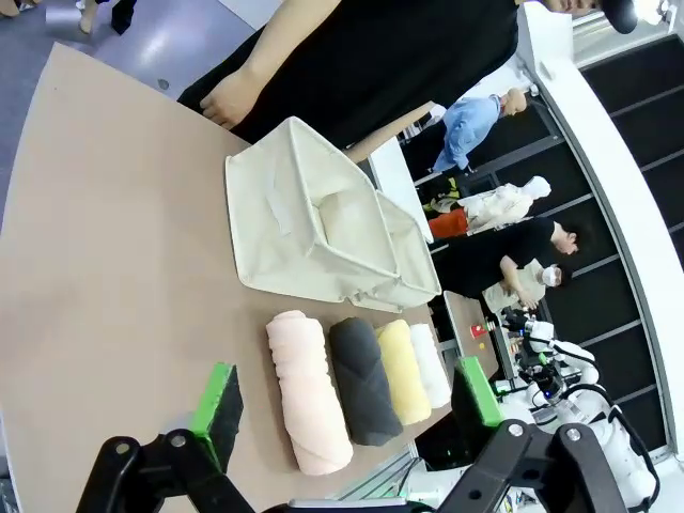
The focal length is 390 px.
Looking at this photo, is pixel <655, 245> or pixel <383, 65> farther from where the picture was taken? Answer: Pixel <655, 245>
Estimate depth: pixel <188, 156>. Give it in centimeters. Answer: Approximately 50.3cm
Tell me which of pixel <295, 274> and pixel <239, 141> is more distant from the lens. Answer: Pixel <239, 141>
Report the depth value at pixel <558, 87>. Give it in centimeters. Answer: Approximately 360.0cm
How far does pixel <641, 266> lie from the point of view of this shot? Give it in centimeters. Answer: Approximately 305.0cm
